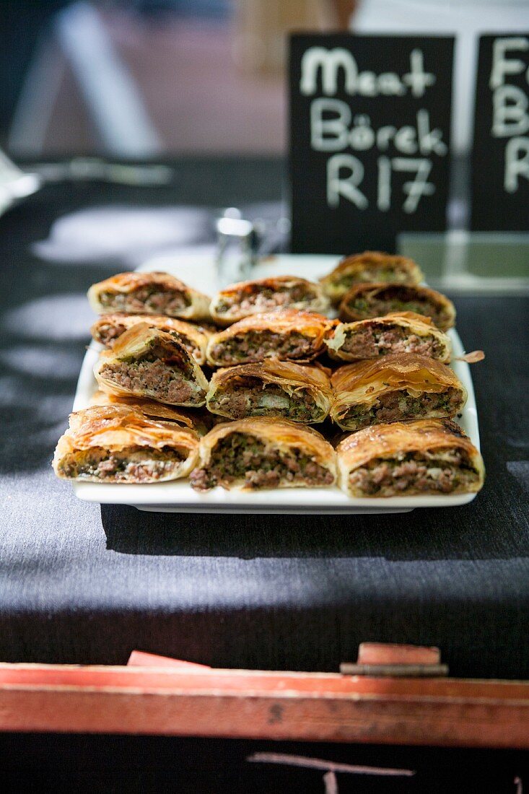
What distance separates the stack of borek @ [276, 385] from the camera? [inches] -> roughly 30.6 in
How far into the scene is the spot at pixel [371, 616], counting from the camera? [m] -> roughly 0.693 m
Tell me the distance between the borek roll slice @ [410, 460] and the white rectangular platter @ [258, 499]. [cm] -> roughly 9.2 cm
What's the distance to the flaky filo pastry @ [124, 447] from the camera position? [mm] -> roughly 719 mm
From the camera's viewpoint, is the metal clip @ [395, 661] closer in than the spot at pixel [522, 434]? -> yes
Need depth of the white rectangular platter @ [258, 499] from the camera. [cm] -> roughly 70.4 cm
